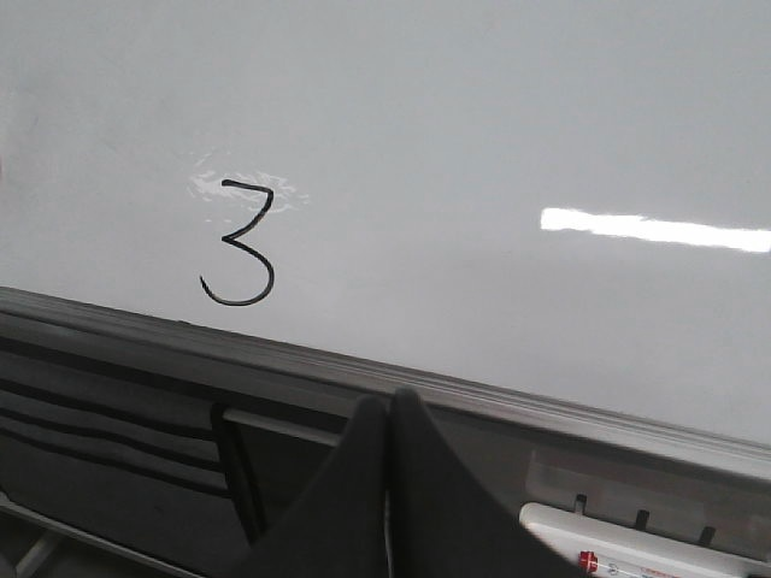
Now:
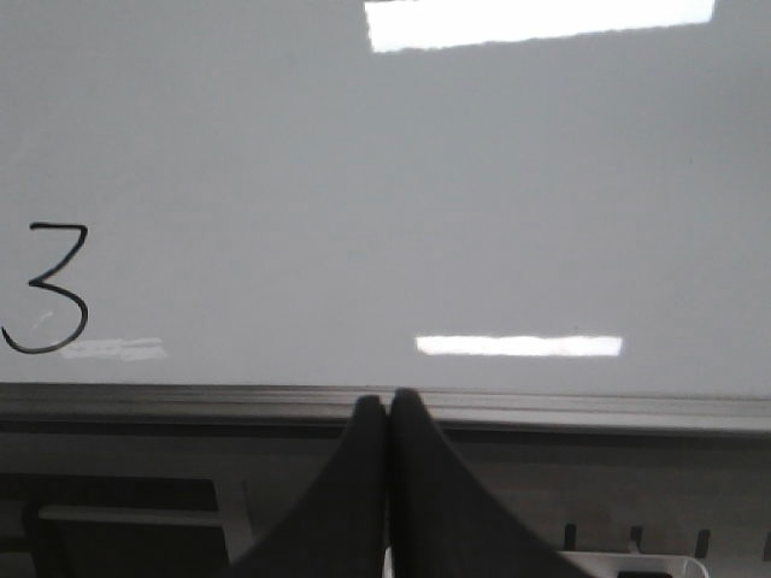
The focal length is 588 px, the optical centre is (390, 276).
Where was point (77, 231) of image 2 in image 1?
[264, 194]
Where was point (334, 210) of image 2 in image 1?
[521, 206]
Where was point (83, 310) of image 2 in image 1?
[270, 271]
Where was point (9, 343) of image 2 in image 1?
[207, 293]
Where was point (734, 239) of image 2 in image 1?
out of view
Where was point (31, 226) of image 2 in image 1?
[223, 183]
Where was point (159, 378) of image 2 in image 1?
[337, 347]
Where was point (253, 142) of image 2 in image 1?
[441, 120]
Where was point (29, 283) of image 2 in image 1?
[222, 239]
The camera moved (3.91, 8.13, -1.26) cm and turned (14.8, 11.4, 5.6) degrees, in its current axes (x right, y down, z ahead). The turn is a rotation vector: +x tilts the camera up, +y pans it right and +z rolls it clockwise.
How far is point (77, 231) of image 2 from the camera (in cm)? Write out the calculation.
Same point in image 1: (264, 194)
Lens distortion: small
Without the rotation = (264, 194) rotated by (-14.8, -11.4, -5.6) degrees = (134, 366)
Parallax in y = 366 − 231 = 135 px
Pixels from centre = 366 − 276 = 90 px
Depth = (focal length × move down − pixels from centre × move ahead) ÷ parallax = (588 × 8.13 − 90 × (-1.26)) ÷ 135 = (4780.44 − (-113.4)) ÷ 135 = 4893.84 ÷ 135 = 36.3 cm
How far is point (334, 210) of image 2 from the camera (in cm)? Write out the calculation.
Same point in image 1: (521, 206)
Lens distortion: small
Without the rotation = (521, 206) rotated by (-14.8, -11.4, -5.6) degrees = (402, 352)
Parallax in y = 352 − 210 = 142 px
Pixels from centre = 352 − 276 = 76 px
Depth = (focal length × move down − pixels from centre × move ahead) ÷ parallax = (588 × 8.13 − 76 × (-1.26)) ÷ 142 = (4780.44 − (-95.76)) ÷ 142 = 4876.2 ÷ 142 = 34.3 cm
